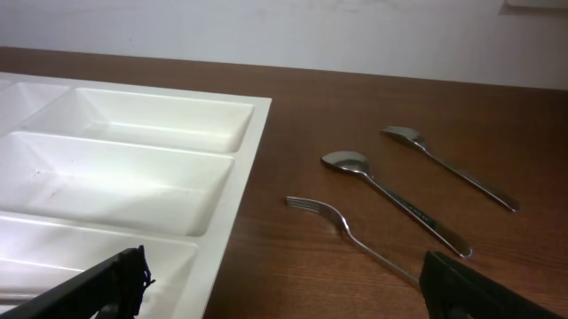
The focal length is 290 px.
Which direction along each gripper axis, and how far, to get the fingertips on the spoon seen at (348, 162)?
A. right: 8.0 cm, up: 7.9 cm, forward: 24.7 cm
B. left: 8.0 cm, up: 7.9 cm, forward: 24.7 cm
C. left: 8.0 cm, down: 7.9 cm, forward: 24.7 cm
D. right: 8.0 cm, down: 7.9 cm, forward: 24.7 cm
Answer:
D
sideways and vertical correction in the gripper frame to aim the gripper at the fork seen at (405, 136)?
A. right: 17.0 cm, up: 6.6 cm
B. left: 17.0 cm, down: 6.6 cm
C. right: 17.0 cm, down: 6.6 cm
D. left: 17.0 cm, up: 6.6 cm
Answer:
C
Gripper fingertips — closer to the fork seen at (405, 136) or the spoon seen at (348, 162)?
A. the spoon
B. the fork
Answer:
A
